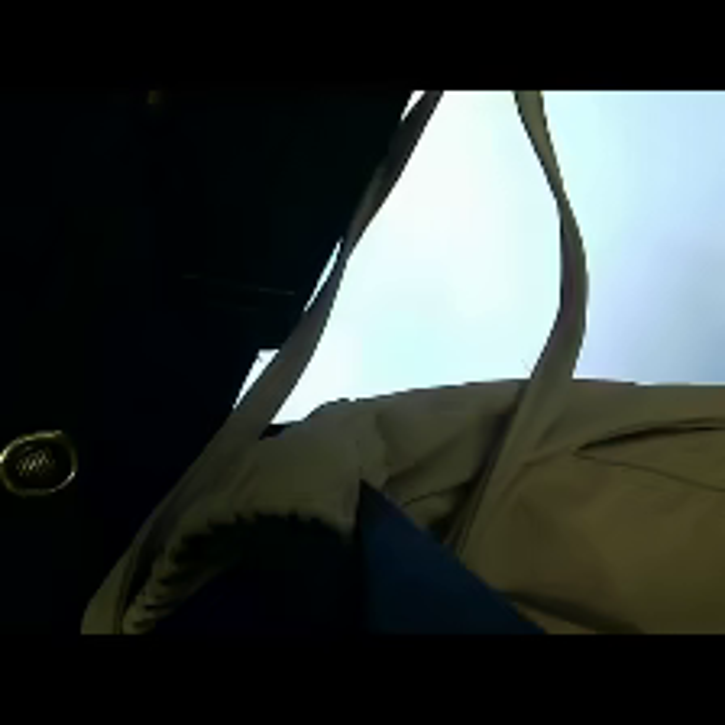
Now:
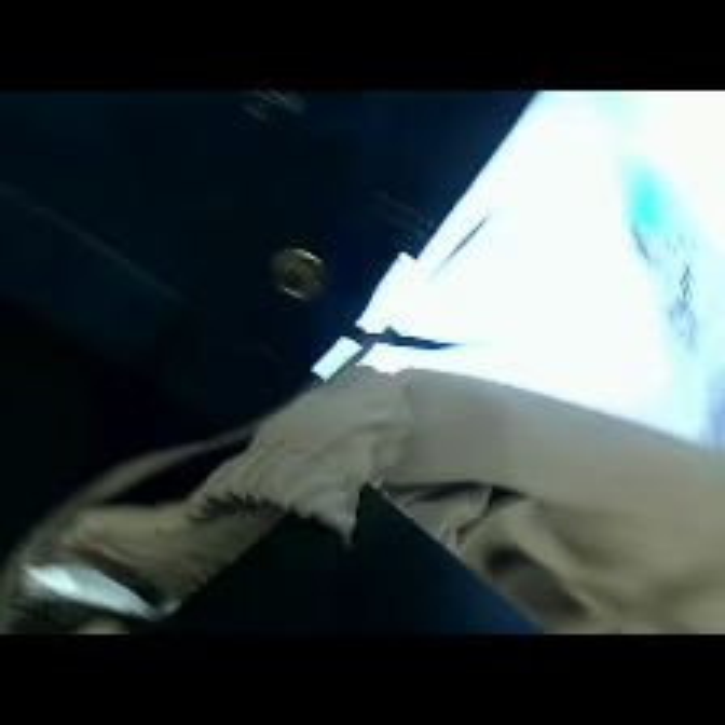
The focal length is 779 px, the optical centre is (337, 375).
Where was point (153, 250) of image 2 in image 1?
out of view
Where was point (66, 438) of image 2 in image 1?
out of view
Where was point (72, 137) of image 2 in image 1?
out of view
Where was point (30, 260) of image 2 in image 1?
out of view
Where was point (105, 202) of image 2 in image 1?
out of view
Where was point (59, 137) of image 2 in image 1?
out of view
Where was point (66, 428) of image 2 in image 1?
out of view
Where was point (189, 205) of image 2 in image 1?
out of view
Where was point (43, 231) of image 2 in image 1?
out of view
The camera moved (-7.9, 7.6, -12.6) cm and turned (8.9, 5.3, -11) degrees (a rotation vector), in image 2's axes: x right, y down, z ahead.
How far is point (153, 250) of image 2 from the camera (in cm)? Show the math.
Same point in image 1: out of view, so can't triangulate
Estimated depth ≈ 29.1 cm
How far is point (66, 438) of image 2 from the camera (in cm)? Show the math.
Same point in image 1: out of view, so can't triangulate
Estimated depth ≈ 29.6 cm
